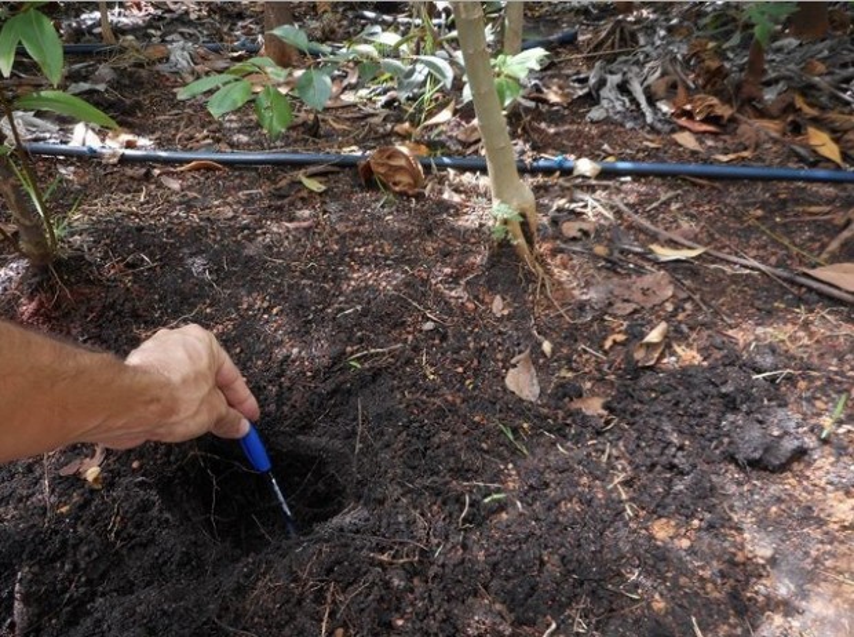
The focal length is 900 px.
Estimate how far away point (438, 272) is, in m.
0.937
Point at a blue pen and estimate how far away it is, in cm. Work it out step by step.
Pixel: (265, 469)
Opposite edges: (250, 423), (295, 535)
Size in pixels = sqrt((295 - 250)**2 + (535 - 423)**2) = 121 px
Real size ~ 10.9 cm
Distance from the camera = focal length * real size / size in pixels = 900 * 10.9 / 121 = 81.1 cm
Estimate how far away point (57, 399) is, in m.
0.653
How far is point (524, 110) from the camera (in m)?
1.194
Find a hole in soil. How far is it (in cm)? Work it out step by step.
Pixel: (252, 494)
Opposite edges: (168, 497), (346, 487)
Size in pixels = sqrt((346 - 168)**2 + (497 - 487)**2) = 178 px
Real size ~ 17.1 cm
Distance from the camera = focal length * real size / size in pixels = 900 * 17.1 / 178 = 86.5 cm
